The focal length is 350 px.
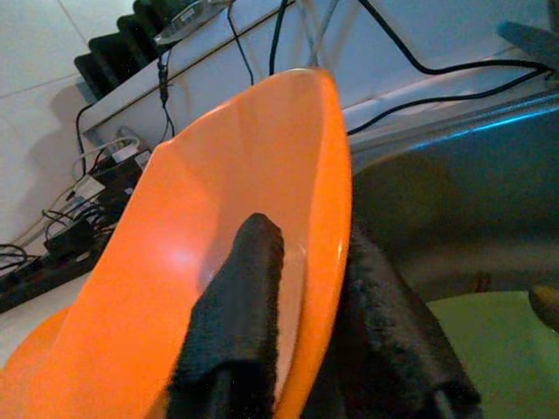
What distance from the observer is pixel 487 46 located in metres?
0.384

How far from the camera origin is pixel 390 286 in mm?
63

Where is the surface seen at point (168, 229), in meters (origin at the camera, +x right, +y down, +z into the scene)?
(-0.074, 0.015, 0.230)

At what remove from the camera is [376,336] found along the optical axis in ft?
0.186

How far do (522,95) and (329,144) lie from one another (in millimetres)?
382

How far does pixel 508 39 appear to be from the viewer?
1.038 feet

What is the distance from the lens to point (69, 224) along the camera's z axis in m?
0.569

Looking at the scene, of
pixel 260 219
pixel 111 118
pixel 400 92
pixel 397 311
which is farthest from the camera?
pixel 111 118

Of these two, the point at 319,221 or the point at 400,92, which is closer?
the point at 319,221

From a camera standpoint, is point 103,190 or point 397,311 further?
point 103,190

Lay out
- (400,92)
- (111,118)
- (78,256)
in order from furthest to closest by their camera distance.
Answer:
(111,118) > (78,256) > (400,92)

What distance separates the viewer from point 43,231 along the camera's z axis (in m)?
0.746

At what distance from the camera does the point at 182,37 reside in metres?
0.526

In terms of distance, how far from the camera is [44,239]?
29.26 inches

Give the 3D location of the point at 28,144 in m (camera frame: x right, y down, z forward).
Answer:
(-0.547, -0.137, 0.752)

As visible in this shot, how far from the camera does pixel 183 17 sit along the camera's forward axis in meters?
0.478

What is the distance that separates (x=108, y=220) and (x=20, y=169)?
0.822ft

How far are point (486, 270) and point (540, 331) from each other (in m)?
0.096

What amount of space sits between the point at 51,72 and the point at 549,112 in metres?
0.950

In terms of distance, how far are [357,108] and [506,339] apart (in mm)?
328

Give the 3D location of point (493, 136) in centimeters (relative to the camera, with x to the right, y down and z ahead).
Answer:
(21.9, -7.2, 35.4)

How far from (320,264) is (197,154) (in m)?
0.160

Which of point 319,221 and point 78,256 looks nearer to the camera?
point 319,221
